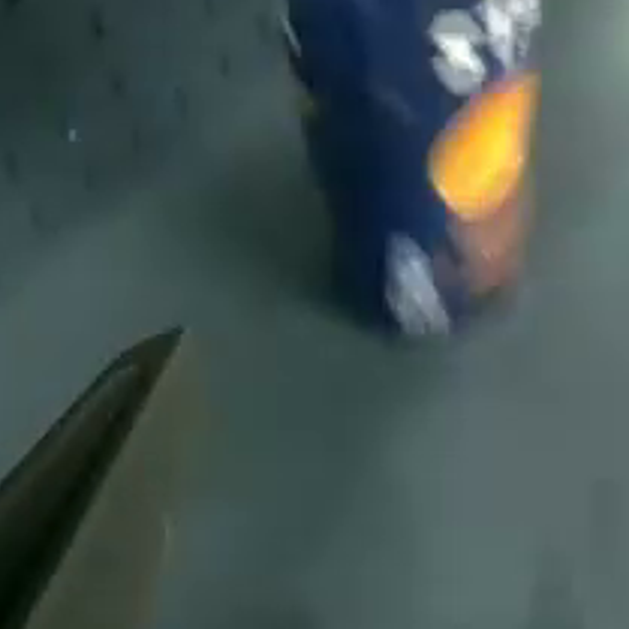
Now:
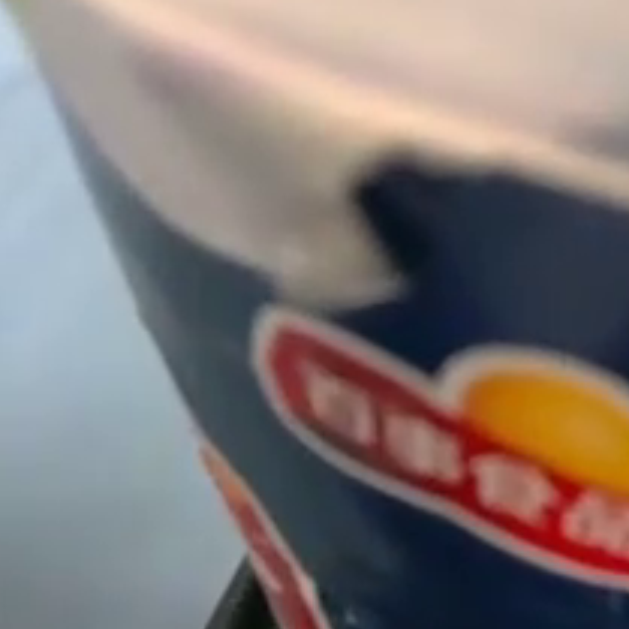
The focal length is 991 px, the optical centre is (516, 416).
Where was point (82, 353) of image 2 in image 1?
hidden
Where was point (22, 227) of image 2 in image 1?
hidden
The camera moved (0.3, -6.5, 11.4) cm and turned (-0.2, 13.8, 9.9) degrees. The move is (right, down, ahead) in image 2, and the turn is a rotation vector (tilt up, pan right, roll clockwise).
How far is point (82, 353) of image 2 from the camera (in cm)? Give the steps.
In image 1: hidden, so can't triangulate
Depth ≈ 24.3 cm
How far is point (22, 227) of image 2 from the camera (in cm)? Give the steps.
In image 1: hidden, so can't triangulate
Depth ≈ 26.2 cm
